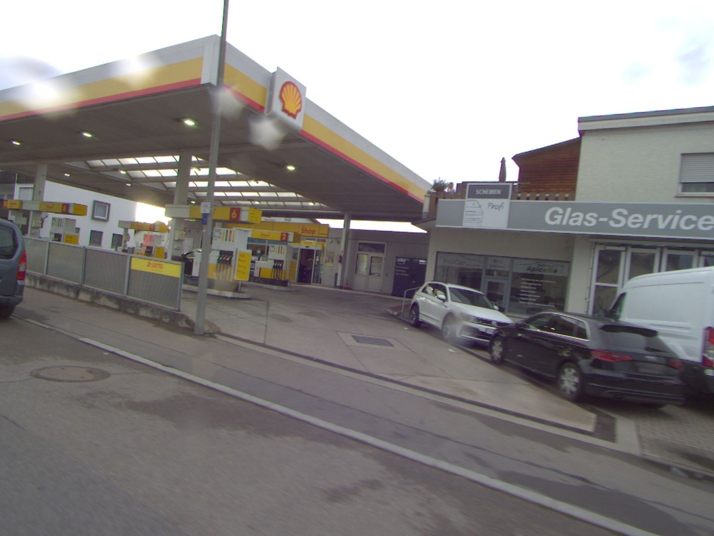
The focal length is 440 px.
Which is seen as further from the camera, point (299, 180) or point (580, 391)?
point (299, 180)

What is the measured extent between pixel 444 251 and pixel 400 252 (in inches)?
304

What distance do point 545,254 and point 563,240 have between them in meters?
0.73

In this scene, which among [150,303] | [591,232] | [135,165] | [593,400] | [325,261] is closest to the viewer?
[593,400]

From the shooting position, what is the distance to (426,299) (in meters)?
14.4

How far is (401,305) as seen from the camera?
816 inches

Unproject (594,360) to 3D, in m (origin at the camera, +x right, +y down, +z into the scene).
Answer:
(3.77, 1.41, 6.95)

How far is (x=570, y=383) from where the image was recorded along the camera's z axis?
289 inches

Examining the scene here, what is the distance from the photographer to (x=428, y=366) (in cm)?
867

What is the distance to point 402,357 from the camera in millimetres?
9338

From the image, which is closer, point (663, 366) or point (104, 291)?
point (663, 366)

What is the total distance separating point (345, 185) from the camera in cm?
1914

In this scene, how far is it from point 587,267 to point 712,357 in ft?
23.9

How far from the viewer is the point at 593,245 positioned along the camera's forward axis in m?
14.1

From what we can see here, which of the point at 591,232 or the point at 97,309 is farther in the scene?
the point at 591,232

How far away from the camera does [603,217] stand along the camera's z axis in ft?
42.8

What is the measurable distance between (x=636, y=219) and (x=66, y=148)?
2125 cm

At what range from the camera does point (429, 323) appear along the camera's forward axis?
45.4 ft

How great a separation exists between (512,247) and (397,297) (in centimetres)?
876

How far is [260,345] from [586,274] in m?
10.9

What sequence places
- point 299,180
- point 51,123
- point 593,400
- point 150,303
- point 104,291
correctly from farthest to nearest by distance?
point 299,180
point 51,123
point 104,291
point 150,303
point 593,400

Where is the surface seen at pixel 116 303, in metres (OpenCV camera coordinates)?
(-5.71, 0.80, 10.43)

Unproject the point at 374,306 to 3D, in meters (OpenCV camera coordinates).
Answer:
(0.80, 1.70, 20.25)
